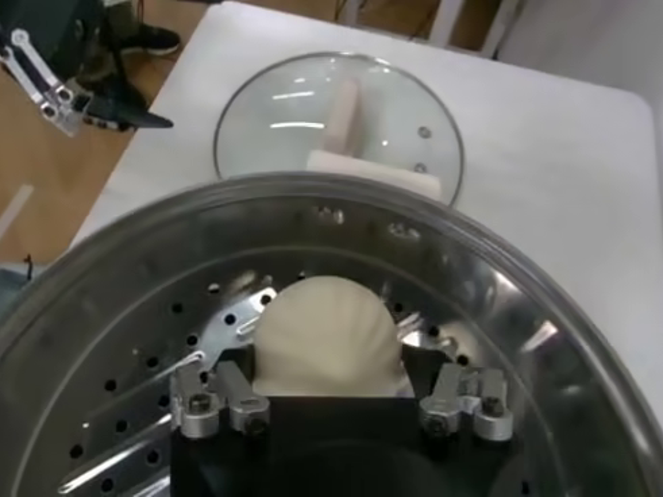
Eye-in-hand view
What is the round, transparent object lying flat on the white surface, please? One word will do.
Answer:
Lid
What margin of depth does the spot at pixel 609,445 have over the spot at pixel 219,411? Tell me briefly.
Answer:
4.1 cm, approximately.
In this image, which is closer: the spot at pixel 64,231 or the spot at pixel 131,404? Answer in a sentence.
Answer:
It's the spot at pixel 131,404.
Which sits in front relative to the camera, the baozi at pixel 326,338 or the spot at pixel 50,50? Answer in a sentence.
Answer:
That's the baozi at pixel 326,338.
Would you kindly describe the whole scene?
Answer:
A gripper holds a pale, rounded, bun-like item over a shiny metal steamer with a perforated base. Behind it, a clear glass lid with a pale handle rests on a white table. Part of another robotic gripper and a brown floor are visible at the upper left.
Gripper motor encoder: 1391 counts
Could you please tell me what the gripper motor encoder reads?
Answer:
1391 counts
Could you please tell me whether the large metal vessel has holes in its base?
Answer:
Yes, there are small round holes in its base.
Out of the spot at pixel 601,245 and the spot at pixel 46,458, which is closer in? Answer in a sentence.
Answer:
I'd say the spot at pixel 46,458.
